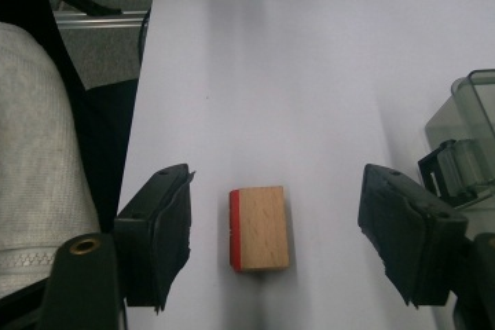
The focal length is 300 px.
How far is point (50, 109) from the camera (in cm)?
19.1
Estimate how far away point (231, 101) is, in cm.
17.5
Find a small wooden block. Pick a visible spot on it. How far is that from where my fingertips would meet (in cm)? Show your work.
Where the fingertips would meet: pixel (274, 182), depth ~ 11.2 cm
Small wooden block: pixel (257, 227), depth ~ 13.0 cm
Forward = object depth - fingertip depth = 13.0 - 11.2 = 1.8 cm
Right of the fingertips ~ -0.6 cm
Down from the fingertips ~ 2.1 cm
Straight-line distance = sqrt(forward**2 + right**2 + down**2) = sqrt(1.8**2 + (-0.6)**2 + 2.1**2) = 2.8 cm
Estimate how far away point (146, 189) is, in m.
0.08
